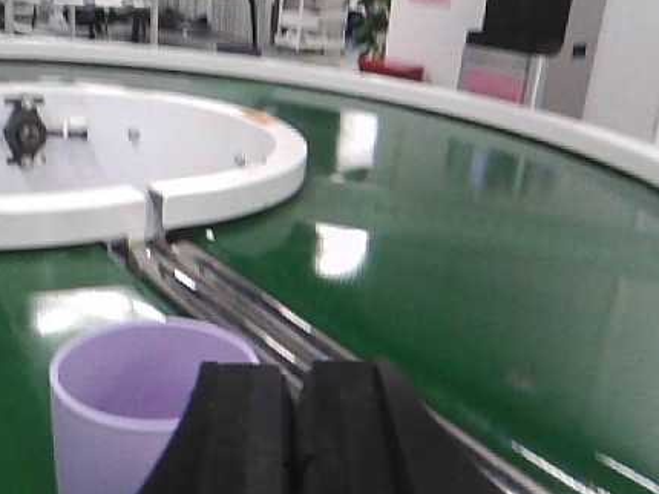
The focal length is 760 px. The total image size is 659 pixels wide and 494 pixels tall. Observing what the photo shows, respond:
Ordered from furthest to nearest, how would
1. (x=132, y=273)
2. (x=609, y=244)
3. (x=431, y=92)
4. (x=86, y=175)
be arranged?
(x=431, y=92)
(x=86, y=175)
(x=609, y=244)
(x=132, y=273)

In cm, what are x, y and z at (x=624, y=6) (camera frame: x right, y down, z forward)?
(123.4, -101.0, 322.4)

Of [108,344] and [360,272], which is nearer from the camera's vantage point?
[108,344]

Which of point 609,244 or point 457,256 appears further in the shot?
point 609,244

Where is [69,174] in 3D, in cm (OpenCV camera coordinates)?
(-39.6, -11.1, 113.2)

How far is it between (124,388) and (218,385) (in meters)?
0.222

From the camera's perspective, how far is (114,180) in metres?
1.152

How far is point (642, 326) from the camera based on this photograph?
624 millimetres

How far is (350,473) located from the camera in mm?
95

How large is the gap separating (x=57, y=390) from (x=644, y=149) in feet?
3.408

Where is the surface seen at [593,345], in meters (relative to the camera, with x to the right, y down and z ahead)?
(0.196, 0.073, 0.580)

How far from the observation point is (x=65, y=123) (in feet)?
3.626

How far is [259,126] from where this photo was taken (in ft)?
3.324

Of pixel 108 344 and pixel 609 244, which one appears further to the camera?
pixel 609 244

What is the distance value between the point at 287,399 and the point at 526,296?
1.885 feet

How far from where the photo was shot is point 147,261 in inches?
25.37

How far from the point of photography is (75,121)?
1110 millimetres

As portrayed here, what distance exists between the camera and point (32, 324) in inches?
20.21

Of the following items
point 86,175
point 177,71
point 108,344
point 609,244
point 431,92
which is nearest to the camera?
point 108,344

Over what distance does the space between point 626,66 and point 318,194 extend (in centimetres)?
281.7

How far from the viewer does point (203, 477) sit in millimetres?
90

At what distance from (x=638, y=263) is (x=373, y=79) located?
0.882m

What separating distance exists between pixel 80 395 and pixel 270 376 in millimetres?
206
